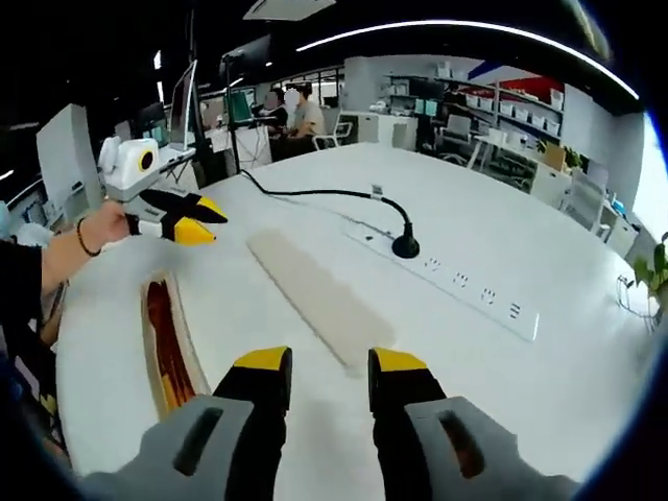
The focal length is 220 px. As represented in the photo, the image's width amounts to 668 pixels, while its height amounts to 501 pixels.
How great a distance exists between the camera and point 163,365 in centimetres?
14.0

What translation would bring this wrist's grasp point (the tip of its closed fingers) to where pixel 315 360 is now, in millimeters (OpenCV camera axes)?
(-25, 39, 43)

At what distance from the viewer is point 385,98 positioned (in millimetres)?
3893

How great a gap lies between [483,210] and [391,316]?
13.54 inches

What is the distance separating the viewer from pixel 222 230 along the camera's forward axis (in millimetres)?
343

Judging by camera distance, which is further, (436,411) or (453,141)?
(453,141)

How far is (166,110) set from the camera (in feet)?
8.73

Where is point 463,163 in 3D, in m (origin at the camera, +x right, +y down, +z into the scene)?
(2.185, -1.426, 2.948)

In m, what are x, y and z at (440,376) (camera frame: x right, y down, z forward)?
(0.093, 0.107, 0.147)

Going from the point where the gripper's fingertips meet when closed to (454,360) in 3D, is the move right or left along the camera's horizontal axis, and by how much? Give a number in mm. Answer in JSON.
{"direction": "right", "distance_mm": 99}

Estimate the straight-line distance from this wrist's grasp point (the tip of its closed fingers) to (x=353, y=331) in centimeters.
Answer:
6.8

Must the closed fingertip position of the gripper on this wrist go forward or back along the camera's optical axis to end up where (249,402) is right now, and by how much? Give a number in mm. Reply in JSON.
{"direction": "back", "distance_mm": 68}

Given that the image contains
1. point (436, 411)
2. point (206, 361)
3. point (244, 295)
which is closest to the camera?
point (436, 411)

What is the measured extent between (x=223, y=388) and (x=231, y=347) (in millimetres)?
130

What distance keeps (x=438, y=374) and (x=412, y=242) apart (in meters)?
0.16

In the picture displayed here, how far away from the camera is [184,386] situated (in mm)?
133

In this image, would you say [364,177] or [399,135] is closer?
[364,177]

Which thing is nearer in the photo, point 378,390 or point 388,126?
point 378,390

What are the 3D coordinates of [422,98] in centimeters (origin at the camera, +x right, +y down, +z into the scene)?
(162.4, -270.7, 300.7)

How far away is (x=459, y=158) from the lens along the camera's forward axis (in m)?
2.96

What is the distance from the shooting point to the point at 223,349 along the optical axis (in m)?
0.18

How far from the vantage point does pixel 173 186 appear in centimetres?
23.5

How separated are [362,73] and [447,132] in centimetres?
259.4

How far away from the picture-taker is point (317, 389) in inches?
5.87

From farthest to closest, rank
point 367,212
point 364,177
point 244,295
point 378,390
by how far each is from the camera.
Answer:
point 364,177, point 367,212, point 244,295, point 378,390

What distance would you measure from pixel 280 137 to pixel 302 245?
82.25 inches

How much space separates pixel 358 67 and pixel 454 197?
214.40 inches
